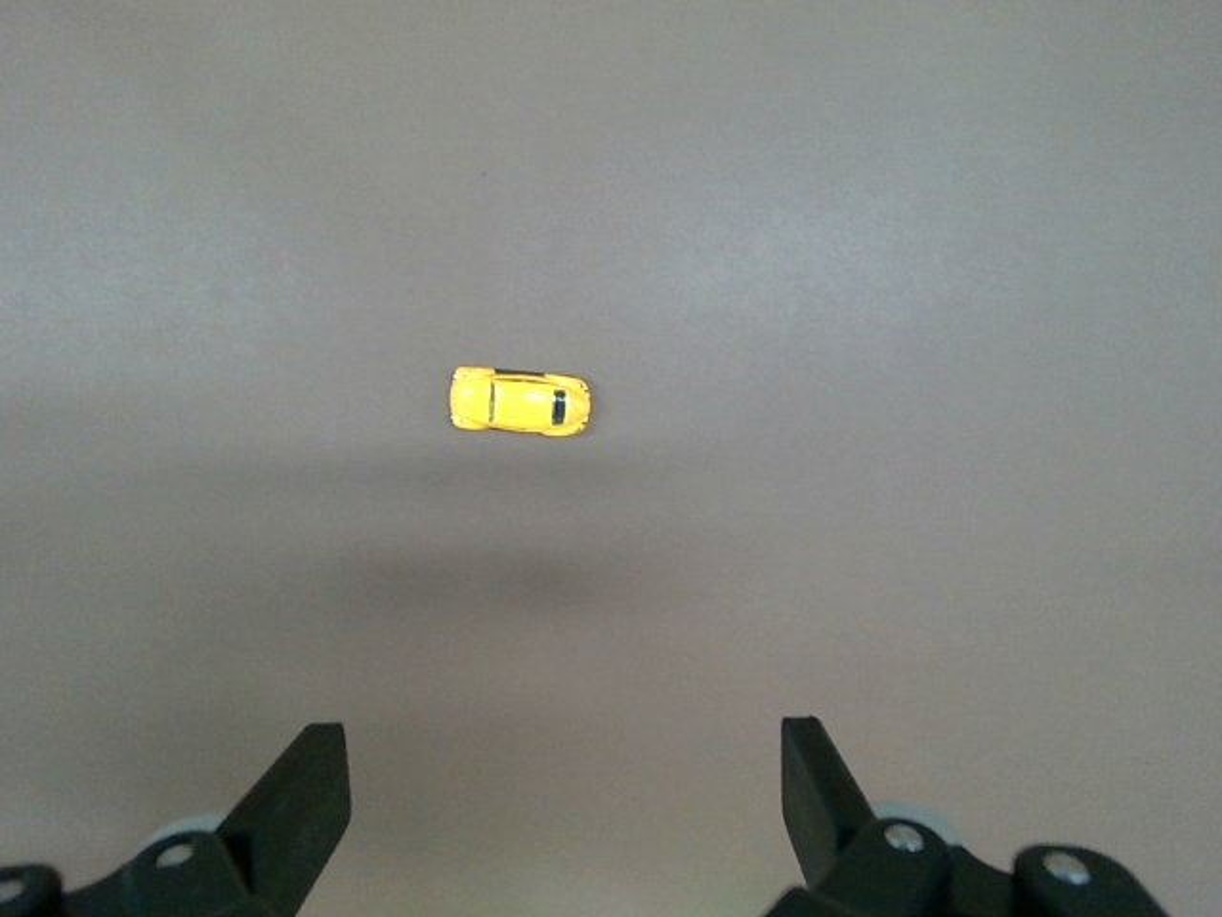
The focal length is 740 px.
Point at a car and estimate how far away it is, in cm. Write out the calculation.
Position in the image: (522, 402)
Edges: (449, 396), (591, 407)
Apparent size = √((591 − 449)² + (407 − 396)²) = 142 px
Physical size ≈ 10.8 cm
Depth = focal length × physical size / apparent size = 740 × 10.8 / 142 = 56.3 cm
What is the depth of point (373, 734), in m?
0.628
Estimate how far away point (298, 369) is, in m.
0.589
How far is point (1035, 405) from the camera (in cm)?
54.9
